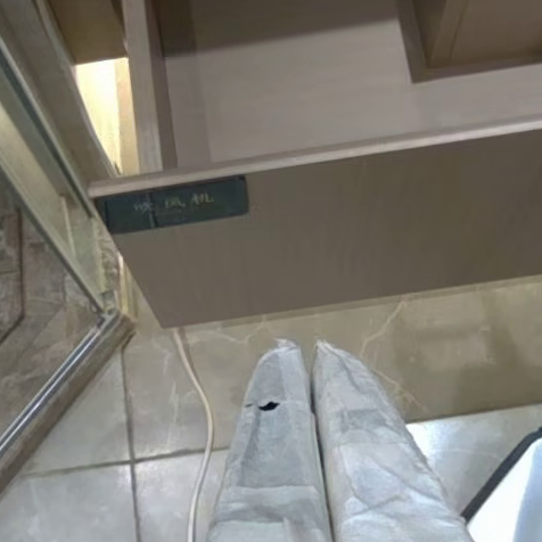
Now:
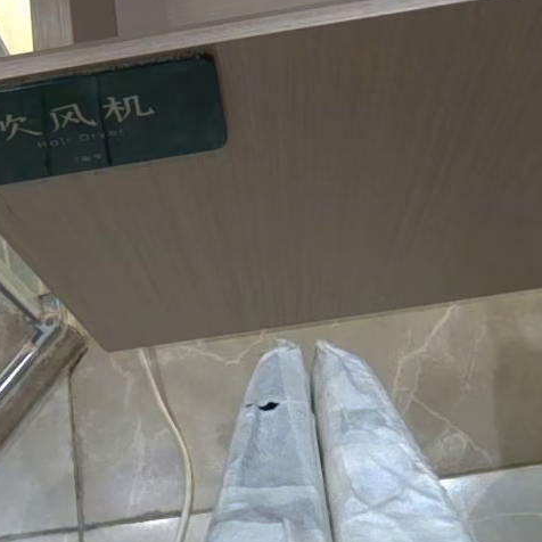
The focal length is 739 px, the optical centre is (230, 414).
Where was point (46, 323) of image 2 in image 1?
[107, 313]
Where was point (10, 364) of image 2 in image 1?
[81, 343]
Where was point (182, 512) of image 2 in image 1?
[205, 451]
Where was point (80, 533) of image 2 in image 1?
[131, 465]
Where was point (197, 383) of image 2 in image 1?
[215, 358]
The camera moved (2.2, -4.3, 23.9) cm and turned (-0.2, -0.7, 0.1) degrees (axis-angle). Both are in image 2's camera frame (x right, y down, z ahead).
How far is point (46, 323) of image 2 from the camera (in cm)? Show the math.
In image 1: (107, 313)
Lens distortion: small
Corrected for the turn = (107, 313) rotated by (0.2, 0.7, -0.1) degrees = (116, 311)
Parallax in x = 116 − 46 = 70 px
Pixels from centre = 116 − 230 = -114 px
Depth = (focal length × move right − pixels from centre × move ahead) ÷ parallax = (739 × 2.2 − (-114) × 23.9) ÷ 70 = (1625.8 − (-2724.6)) ÷ 70 = 4350.4 ÷ 70 = 62.1 cm
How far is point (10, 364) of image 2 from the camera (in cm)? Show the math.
In image 1: (81, 343)
Lens distortion: small
Corrected for the turn = (81, 343) rotated by (0.2, 0.7, -0.1) degrees = (90, 341)
Parallax in x = 90 − 10 = 80 px
Pixels from centre = 90 − 230 = -140 px
Depth = (focal length × move right − pixels from centre × move ahead) ÷ parallax = (739 × 2.2 − (-140) × 23.9) ÷ 80 = (1625.8 − (-3346)) ÷ 80 = 4971.8 ÷ 80 = 62.1 cm
